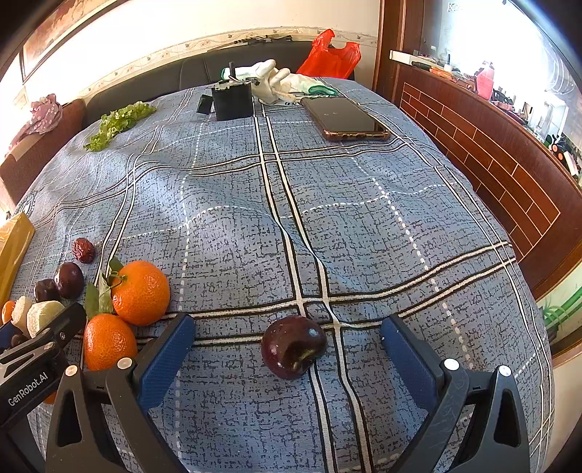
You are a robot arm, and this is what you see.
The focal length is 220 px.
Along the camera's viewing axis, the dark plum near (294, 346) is 8 centimeters out.
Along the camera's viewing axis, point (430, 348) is 7 centimeters out.
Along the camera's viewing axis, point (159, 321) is 11 centimeters out.
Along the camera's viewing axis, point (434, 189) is 15 centimeters out.
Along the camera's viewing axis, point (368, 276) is 12 centimeters out.
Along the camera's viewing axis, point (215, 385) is 9 centimeters out.
